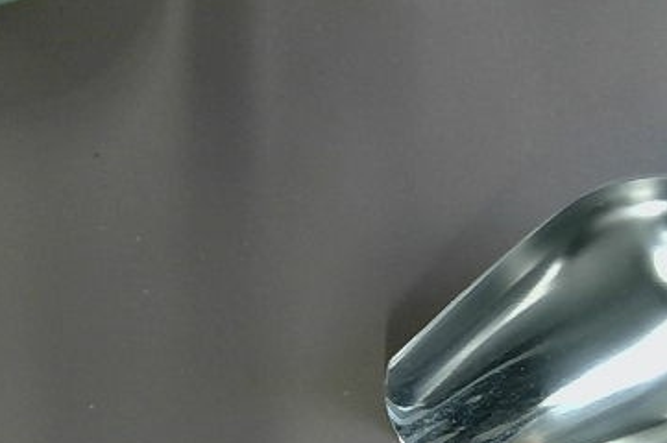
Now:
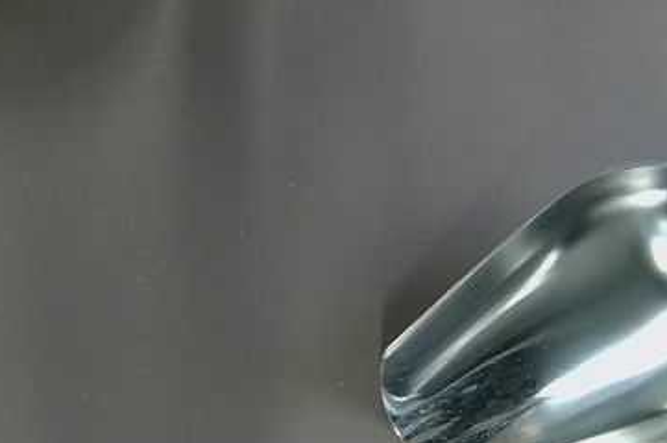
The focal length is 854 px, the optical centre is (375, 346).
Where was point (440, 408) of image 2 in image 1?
[445, 418]
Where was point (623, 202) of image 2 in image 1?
[625, 213]
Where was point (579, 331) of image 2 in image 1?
[582, 341]
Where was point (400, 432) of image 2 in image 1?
[404, 442]
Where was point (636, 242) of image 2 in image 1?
[638, 253]
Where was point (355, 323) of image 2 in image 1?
[359, 334]
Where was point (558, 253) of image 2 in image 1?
[561, 264]
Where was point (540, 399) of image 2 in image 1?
[544, 408]
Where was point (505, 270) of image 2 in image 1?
[508, 281]
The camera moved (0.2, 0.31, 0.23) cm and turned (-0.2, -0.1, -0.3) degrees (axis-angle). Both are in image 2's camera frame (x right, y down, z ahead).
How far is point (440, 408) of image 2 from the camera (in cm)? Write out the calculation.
Match in image 1: (445, 418)
Lens distortion: small
Corrected for the turn = (445, 418) rotated by (0.2, 0.1, 0.3) degrees = (446, 415)
Disparity in y = 415 - 408 = 7 px, too small to triangulate
Depth ≈ 30.8 cm
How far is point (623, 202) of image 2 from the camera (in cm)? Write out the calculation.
Match in image 1: (625, 213)
Lens distortion: small
Corrected for the turn = (625, 213) rotated by (0.2, 0.1, 0.3) degrees = (627, 211)
Disparity in y = 211 - 202 = 9 px, too small to triangulate
Depth ≈ 28.6 cm
